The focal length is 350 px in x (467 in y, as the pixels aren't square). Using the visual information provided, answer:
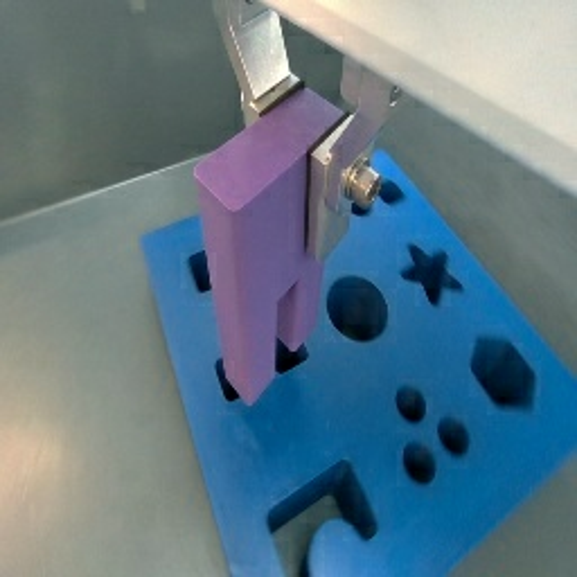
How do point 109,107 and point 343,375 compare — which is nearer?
point 343,375

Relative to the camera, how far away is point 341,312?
0.900 feet

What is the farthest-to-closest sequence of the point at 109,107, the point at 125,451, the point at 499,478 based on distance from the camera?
the point at 109,107, the point at 125,451, the point at 499,478

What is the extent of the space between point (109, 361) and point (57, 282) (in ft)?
0.270

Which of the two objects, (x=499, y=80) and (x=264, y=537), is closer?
(x=499, y=80)

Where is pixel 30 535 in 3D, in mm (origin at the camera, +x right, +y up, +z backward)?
(-150, -110, -207)

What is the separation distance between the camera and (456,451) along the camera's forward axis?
20.9cm

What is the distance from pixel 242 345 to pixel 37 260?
0.258 meters

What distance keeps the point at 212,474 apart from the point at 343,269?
0.457 feet

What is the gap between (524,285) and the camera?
0.296 metres

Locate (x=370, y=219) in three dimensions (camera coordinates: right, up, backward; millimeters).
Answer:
(72, 42, -287)

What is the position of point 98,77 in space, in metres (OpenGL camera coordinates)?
(-0.168, 0.145, -0.319)

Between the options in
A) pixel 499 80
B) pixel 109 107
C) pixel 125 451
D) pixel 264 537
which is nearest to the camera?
pixel 499 80

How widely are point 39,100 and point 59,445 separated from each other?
225 mm

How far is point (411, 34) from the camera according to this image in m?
0.068

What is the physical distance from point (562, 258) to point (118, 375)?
0.353 meters

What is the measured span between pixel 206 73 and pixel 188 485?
0.295 m

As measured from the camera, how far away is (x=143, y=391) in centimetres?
25.6

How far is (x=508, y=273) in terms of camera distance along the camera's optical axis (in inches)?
12.01

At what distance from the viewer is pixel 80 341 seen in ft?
0.893

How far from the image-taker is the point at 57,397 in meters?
0.249

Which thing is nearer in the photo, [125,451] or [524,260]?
[125,451]

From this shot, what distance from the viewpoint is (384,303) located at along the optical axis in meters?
0.249
